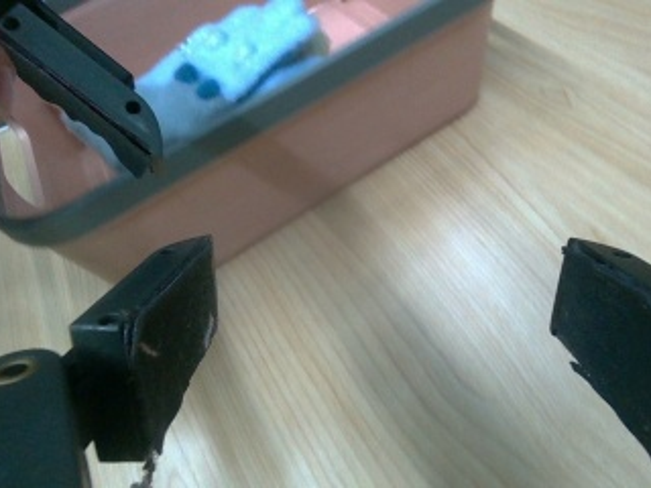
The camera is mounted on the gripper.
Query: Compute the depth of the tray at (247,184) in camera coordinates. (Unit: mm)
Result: 210 mm
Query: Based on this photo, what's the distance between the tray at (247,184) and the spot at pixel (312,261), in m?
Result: 0.055 m
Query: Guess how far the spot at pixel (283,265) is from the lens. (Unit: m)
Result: 0.240 m
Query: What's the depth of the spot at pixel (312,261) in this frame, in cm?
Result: 23.7 cm
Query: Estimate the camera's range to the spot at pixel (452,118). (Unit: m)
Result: 0.264 m
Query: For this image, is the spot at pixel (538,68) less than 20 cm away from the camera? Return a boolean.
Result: false
